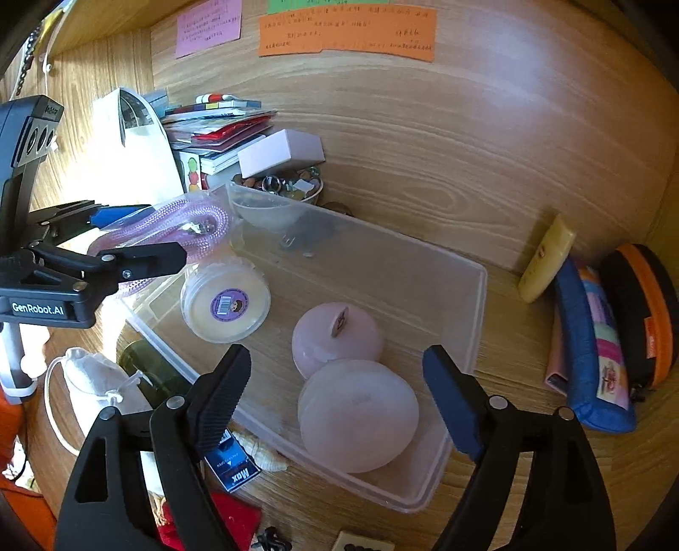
can see the white box ... 1
frosted round container pixel ... x=361, y=415
the surface at x=517, y=158 to the surface at x=238, y=75 straight line ... 0.349 m
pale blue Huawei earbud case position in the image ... no pale blue Huawei earbud case in view
yellow tube in frame ... 1
